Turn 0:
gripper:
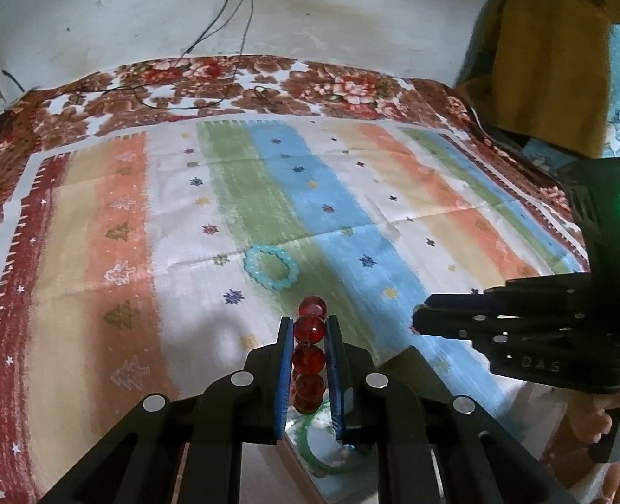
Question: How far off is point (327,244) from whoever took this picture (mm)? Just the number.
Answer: 404

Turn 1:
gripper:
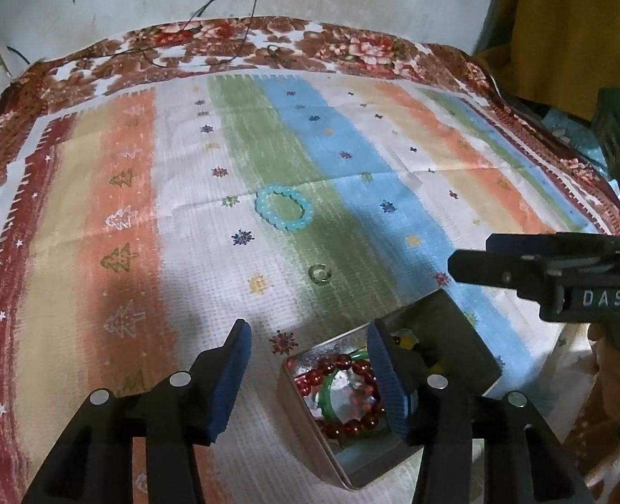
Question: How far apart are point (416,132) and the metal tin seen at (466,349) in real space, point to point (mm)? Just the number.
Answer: 474

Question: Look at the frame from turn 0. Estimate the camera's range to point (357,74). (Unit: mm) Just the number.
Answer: 930

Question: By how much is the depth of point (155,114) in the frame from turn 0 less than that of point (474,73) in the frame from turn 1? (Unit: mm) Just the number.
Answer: 330

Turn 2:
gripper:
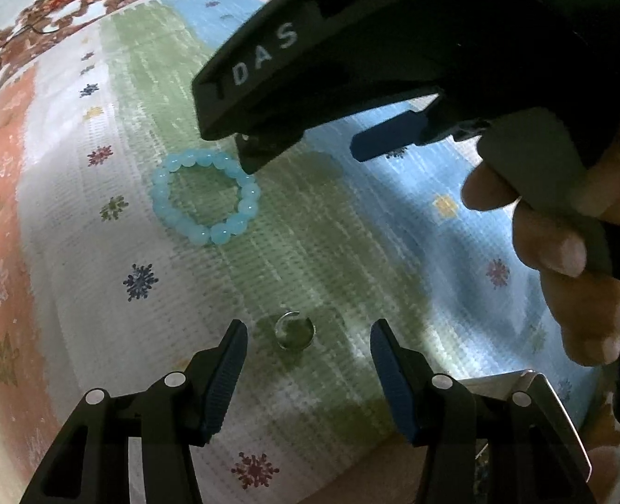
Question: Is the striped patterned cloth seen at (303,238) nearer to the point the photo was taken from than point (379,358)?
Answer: No

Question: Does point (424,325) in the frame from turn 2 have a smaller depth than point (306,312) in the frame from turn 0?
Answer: No

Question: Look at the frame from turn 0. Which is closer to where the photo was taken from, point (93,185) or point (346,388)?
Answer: point (346,388)

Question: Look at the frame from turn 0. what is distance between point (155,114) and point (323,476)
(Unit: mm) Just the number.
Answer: 777

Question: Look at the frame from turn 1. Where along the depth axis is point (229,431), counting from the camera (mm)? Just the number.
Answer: 174

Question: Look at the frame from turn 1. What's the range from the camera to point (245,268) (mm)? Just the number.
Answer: 268

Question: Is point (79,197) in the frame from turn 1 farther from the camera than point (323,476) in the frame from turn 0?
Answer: Yes

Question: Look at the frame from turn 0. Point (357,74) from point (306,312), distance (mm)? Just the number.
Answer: 1089

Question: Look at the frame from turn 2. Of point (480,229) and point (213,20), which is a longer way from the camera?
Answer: point (213,20)

